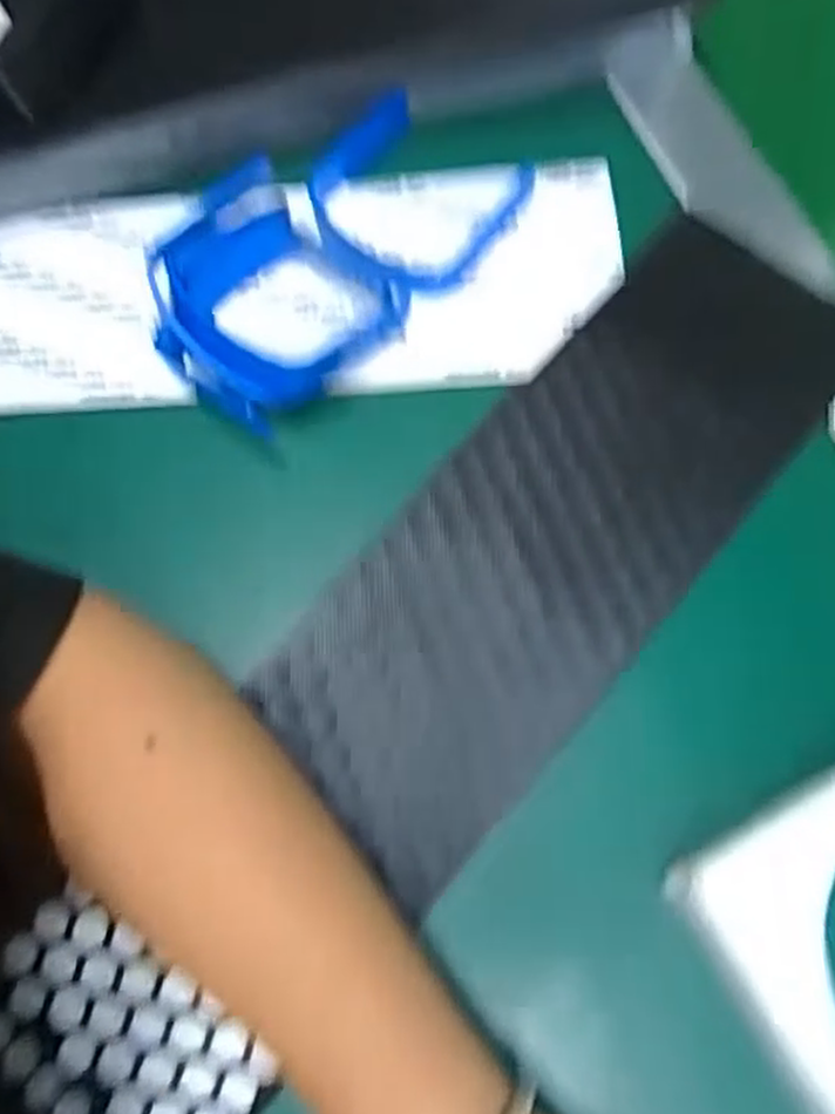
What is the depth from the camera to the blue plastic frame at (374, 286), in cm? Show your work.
Opposite edges: (218, 413), (529, 166)
Actual size parallel to the image plane ≈ 16.2 cm
Apparent size = √((529 - 218)² + (413 - 166)²) = 397 px
Focal length ≈ 880 px
Distance = focal length × actual size / apparent size = 880 × 16.2 / 397 = 35.9 cm
